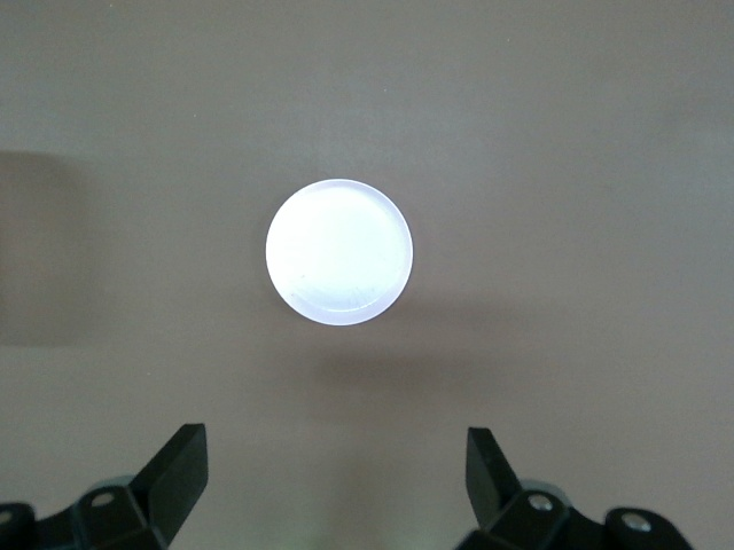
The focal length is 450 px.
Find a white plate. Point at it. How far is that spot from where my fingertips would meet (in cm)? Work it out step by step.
Where the fingertips would meet: at (340, 438), depth ≈ 16.4 cm
White plate: at (340, 252), depth ≈ 57.0 cm
Ahead = object depth - fingertip depth = 57.0 - 16.4 = 40.6 cm
Right of the fingertips ≈ -2.7 cm
Down from the fingertips ≈ -9.1 cm
Total distance = sqrt(ahead^2 + right^2 + down^2) = sqrt(40.6^2 + (-2.7)^2 + (-9.1)^2) = 41.7 cm
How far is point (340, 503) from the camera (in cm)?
62.9
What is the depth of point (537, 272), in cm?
57.2
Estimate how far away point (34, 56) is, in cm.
54.7
